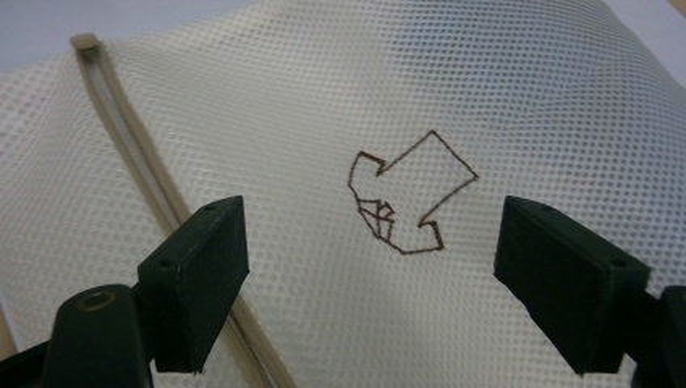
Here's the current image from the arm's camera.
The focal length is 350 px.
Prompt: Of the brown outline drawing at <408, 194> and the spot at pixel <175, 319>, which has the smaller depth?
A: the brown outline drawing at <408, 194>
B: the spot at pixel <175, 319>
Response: B

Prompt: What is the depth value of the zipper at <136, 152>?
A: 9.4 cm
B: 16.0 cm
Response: B

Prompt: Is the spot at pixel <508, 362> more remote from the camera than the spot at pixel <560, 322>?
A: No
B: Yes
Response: B

